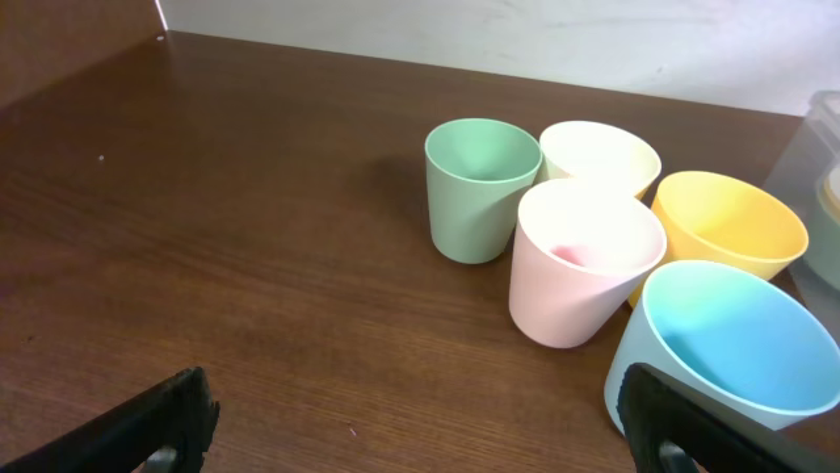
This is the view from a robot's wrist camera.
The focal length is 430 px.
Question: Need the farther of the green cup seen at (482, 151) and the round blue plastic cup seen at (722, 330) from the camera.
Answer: green cup

